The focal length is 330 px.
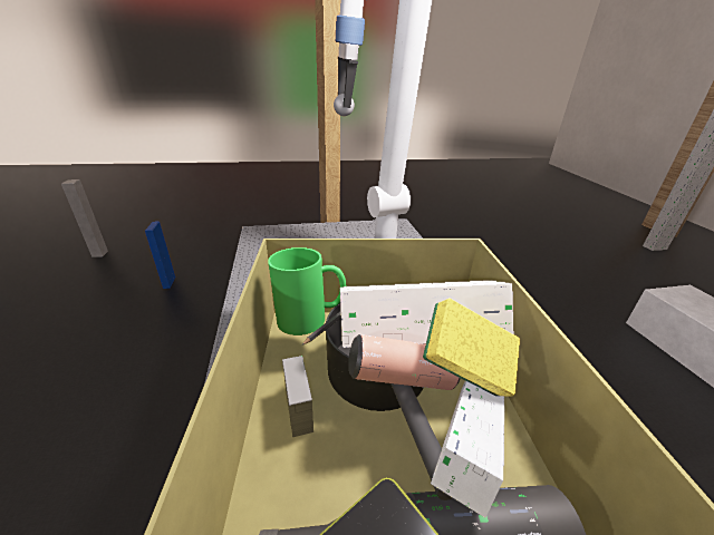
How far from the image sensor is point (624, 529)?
1.033 feet

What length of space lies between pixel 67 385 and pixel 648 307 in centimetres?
262.2

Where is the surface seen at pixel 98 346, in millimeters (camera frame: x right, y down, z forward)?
(-1169, 356, 1511)

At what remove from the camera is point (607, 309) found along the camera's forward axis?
187.5cm

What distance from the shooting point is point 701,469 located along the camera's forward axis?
1.112 meters

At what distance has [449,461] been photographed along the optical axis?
27.3 cm

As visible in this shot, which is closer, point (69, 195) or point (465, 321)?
point (465, 321)

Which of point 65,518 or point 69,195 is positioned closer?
point 65,518

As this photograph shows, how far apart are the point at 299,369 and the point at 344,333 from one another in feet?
0.298

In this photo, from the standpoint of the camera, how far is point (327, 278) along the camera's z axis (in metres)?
0.647

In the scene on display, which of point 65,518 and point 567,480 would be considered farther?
point 65,518

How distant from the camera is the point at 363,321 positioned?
43.8 centimetres

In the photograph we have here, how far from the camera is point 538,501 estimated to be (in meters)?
0.327

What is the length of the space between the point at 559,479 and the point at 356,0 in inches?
38.71

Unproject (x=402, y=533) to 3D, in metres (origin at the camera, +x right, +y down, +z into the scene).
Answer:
(0.035, 0.209, 0.262)

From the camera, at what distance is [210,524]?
32.2 cm

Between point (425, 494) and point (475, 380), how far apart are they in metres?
0.127

